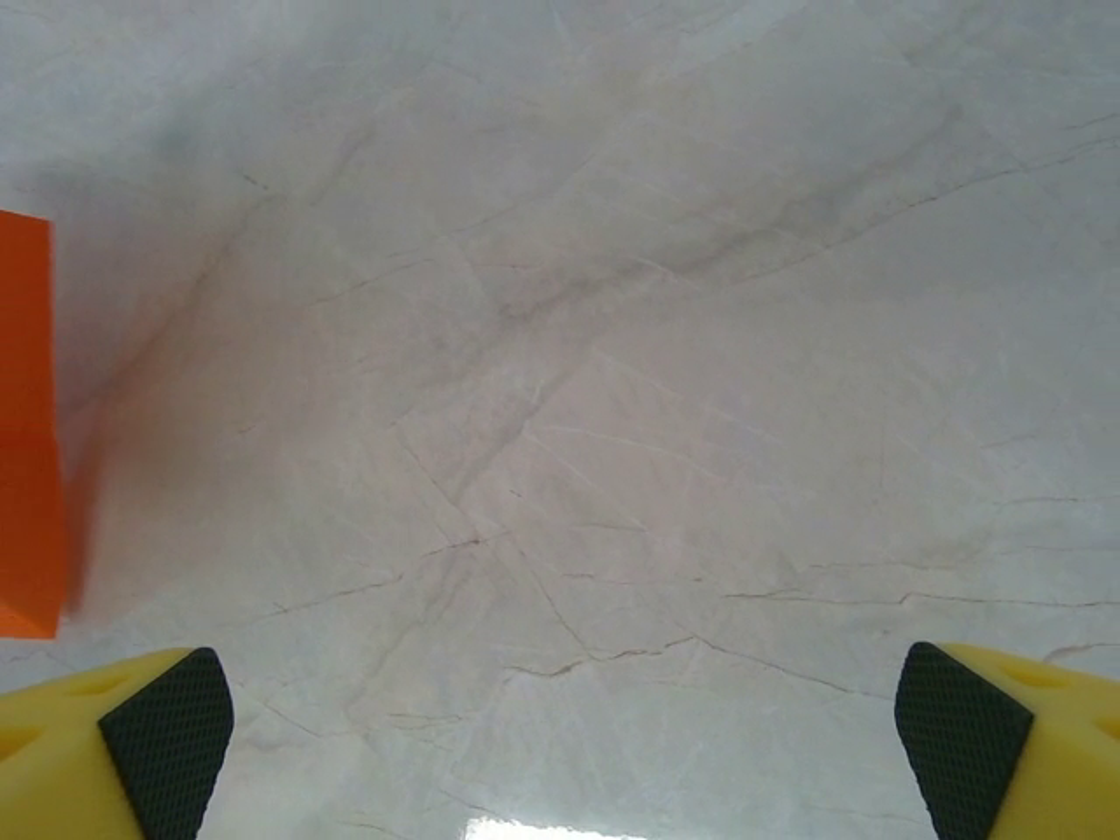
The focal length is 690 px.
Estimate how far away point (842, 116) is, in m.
0.21
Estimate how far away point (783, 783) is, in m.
0.20
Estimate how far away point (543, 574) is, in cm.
23.6
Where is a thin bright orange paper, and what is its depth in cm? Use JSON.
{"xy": [32, 515], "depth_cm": 33.4}
